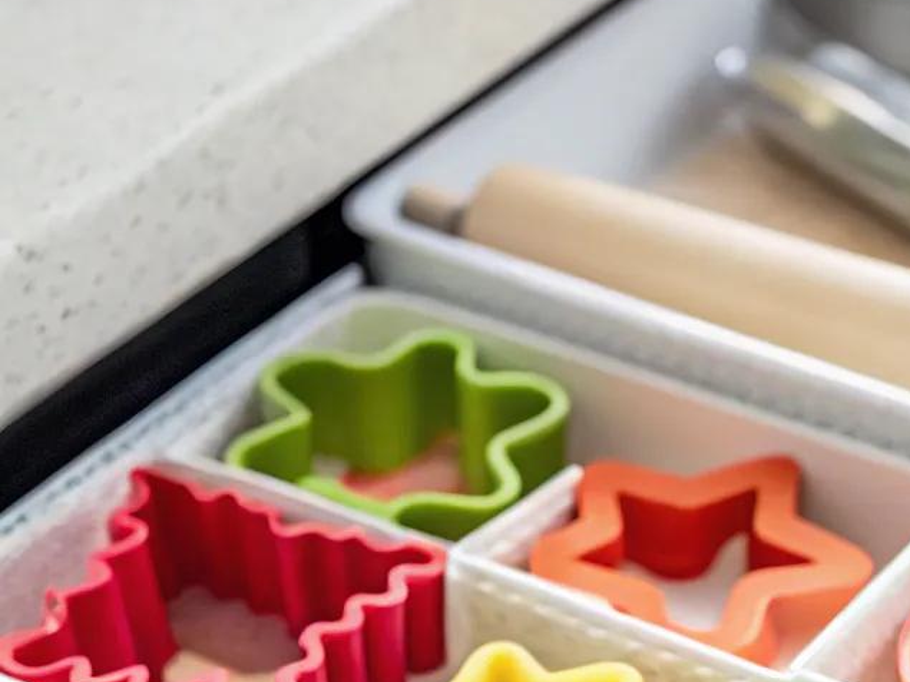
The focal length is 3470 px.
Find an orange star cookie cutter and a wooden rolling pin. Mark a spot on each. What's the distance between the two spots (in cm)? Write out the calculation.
Orange star cookie cutter: pixel (694, 546), depth: about 89.5 cm
Wooden rolling pin: pixel (738, 275), depth: about 92.3 cm
Difference across the image: about 7.3 cm
Depth difference = 92.3 - 89.5 = 2.8 cm
Straight-line distance = sqrt(difference across the image^2 + depth difference^2) = sqrt(7.3^2 + 2.8^2) = 7.8 cm
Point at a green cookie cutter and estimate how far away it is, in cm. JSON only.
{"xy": [406, 427], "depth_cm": 92.7}
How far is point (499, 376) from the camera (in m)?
0.908
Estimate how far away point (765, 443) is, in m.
0.895
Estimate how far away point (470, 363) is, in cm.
91.1
